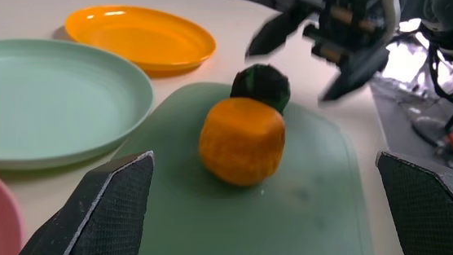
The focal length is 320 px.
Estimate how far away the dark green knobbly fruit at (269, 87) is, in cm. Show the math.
Actual span ≈ 5.8 cm
Opposite edges: (235, 76), (290, 94)
Apparent span = sqrt((290 - 235)^2 + (94 - 76)^2) = 58 px
Distance = focal length * actual span / apparent span = 320 * 5.8 / 58 = 32.0 cm
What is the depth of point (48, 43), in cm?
33.9
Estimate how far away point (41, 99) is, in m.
0.289
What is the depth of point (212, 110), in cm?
25.1
